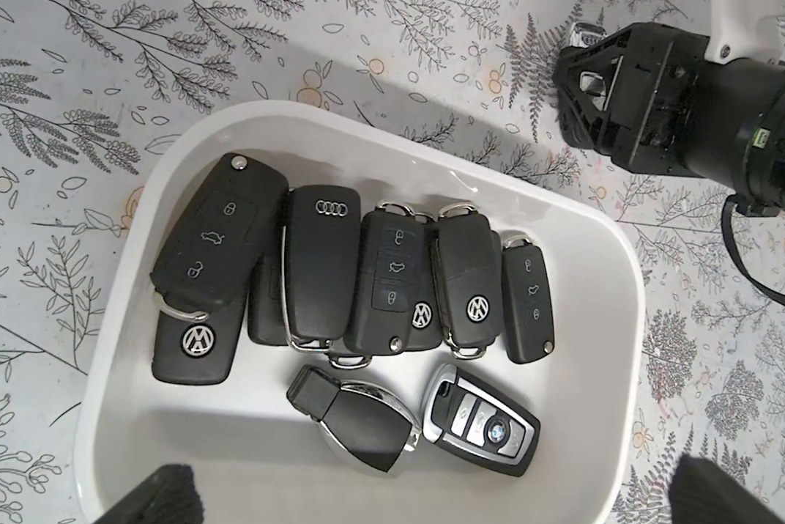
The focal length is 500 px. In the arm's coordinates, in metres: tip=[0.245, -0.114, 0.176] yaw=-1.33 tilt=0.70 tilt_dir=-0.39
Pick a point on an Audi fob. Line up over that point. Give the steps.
Audi fob: at (324, 263)
Spot straight below the gripper: (285, 347)
Error right in the picture: about 0.016 m
Error up in the picture: about 0.035 m
Picture right, in the arm's axes = (cos(yaw), sin(yaw)) = (cos(-1.33), sin(-1.33)) = (0.238, -0.971)
Picture up, in the arm's axes = (-sin(yaw), cos(yaw)) = (0.971, 0.238)
Move = error right * picture right + error up * picture up = 0.016 * (0.238, -0.971) + 0.035 * (0.971, 0.238) = (0.038, -0.007) m
Target = tip + move = (0.245, -0.114) + (0.038, -0.007) = (0.283, -0.121) m
Length of the move = sqrt(0.038^2 + (-0.007)^2) = 0.039 m
Lined up before moving (within 0.02 m)? 0.039 >= 0.02, so no
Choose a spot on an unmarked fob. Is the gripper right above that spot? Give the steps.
Unmarked fob: at (355, 422)
Spot straight below the gripper: (285, 347)
Error right in the picture: about 0.038 m
Error up in the picture: about -0.040 m
Picture right, in the arm's axes = (cos(yaw), sin(yaw)) = (cos(-1.33), sin(-1.33)) = (0.238, -0.971)
Picture up, in the arm's axes = (-sin(yaw), cos(yaw)) = (0.971, 0.238)
Move = error right * picture right + error up * picture up = 0.038 * (0.238, -0.971) + (-0.040) * (0.971, 0.238) = (-0.030, -0.046) m
Target = tip + move = (0.245, -0.114) + (-0.030, -0.046) = (0.215, -0.160) m
Length of the move = sqrt((-0.030)^2 + (-0.046)^2) = 0.055 m
Lined up (within 0.02 m)? 0.055 >= 0.02, so no
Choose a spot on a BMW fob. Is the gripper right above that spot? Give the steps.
BMW fob: at (483, 431)
Spot straight below the gripper: (285, 347)
Error right in the picture: about 0.113 m
Error up in the picture: about -0.055 m
Picture right, in the arm's axes = (cos(yaw), sin(yaw)) = (cos(-1.33), sin(-1.33)) = (0.238, -0.971)
Picture up, in the arm's axes = (-sin(yaw), cos(yaw)) = (0.971, 0.238)
Move = error right * picture right + error up * picture up = 0.113 * (0.238, -0.971) + (-0.055) * (0.971, 0.238) = (-0.027, -0.123) m
Target = tip + move = (0.245, -0.114) + (-0.027, -0.123) = (0.218, -0.237) m
Length of the move = sqrt((-0.027)^2 + (-0.123)^2) = 0.126 m
Lined up (within 0.02 m)? 0.126 >= 0.02, so no
